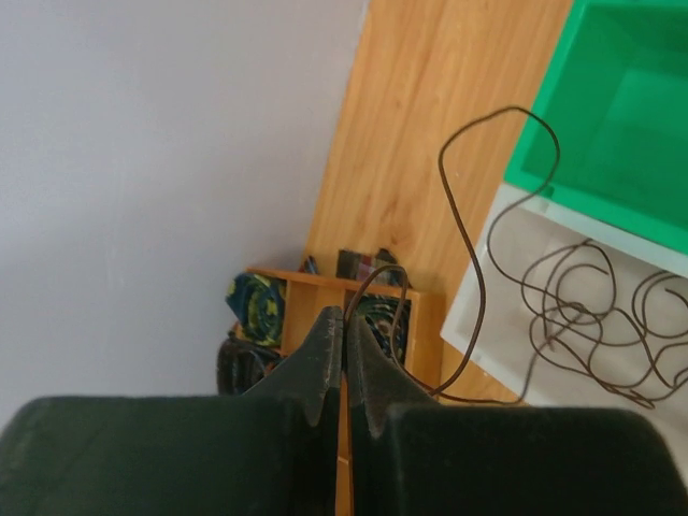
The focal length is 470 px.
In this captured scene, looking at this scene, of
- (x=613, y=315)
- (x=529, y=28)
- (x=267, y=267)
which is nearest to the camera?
(x=613, y=315)

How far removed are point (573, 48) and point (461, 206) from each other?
0.174 meters

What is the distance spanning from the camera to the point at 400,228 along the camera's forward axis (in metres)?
0.488

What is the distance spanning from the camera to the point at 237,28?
46.5 centimetres

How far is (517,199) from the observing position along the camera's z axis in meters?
0.298

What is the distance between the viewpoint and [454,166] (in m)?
0.435

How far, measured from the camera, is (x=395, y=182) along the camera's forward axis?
494 mm

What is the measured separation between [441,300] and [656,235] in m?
0.217

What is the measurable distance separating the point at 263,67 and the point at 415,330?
0.318m

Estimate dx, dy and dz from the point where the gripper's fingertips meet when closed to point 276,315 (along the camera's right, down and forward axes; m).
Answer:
(-0.078, 0.046, 0.386)

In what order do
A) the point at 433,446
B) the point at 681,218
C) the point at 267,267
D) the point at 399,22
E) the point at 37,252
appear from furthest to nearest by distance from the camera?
the point at 267,267, the point at 399,22, the point at 37,252, the point at 681,218, the point at 433,446

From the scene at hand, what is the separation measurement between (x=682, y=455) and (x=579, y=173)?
0.632ft

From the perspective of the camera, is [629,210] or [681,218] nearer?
[629,210]

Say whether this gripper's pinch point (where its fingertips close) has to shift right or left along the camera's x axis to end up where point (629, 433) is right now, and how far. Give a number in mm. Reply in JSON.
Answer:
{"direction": "right", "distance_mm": 20}

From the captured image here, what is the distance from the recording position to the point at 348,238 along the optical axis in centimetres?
55.4

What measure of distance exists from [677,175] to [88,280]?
52.4 centimetres

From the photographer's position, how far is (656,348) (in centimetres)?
29.9

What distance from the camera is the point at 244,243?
573 mm

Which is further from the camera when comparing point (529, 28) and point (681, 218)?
point (529, 28)

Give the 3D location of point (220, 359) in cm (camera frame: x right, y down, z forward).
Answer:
(-14.6, 12.0, 54.9)

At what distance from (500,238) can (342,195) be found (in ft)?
0.899

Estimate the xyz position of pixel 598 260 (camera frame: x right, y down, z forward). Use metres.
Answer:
(0.182, 0.002, 0.328)

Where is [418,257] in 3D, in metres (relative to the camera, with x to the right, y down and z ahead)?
(0.075, -0.001, 0.468)

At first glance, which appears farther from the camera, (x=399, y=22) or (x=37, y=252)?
(x=399, y=22)

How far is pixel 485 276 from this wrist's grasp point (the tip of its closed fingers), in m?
0.211

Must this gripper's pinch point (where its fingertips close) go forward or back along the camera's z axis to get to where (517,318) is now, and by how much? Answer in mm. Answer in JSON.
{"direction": "forward", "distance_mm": 210}

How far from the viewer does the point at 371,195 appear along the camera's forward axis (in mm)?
525
